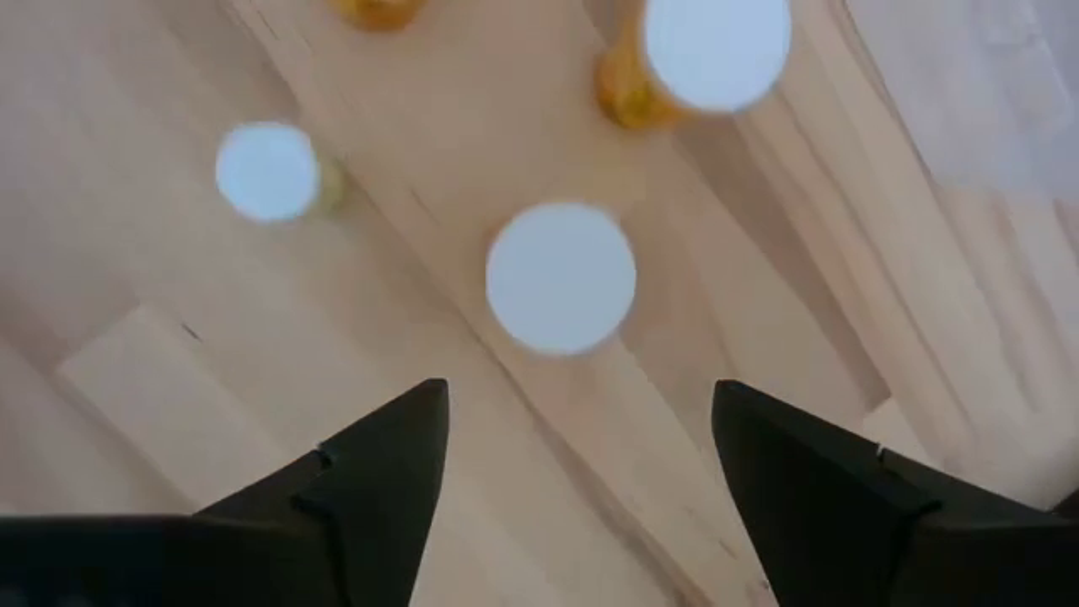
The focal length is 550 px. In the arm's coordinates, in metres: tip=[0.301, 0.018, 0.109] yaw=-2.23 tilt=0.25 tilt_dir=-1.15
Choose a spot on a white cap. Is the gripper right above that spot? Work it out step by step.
White cap: at (560, 258)
Spot straight below the gripper: (551, 346)
Gap right in the image ≈ 0.003 m
Gap up in the image ≈ 0.025 m
Image right, in the arm's axes = (cos(yaw), sin(yaw)) = (cos(-2.23), sin(-2.23)) = (-0.612, -0.790)
Image up, in the arm's axes = (-sin(yaw), cos(yaw)) = (0.790, -0.612)
Move = gap right × image right + gap up × image up = 0.003 × (-0.612, -0.790) + 0.025 × (0.790, -0.612) = (0.018, -0.018) m
New position = tip + move = (0.301, 0.018) + (0.018, -0.018) = (0.319, 0.000) m
Length of the move = √(0.018² + (-0.018)²) = 0.025 m
Lined up (within 0.02 m)? 0.025 ≥ 0.02, so no
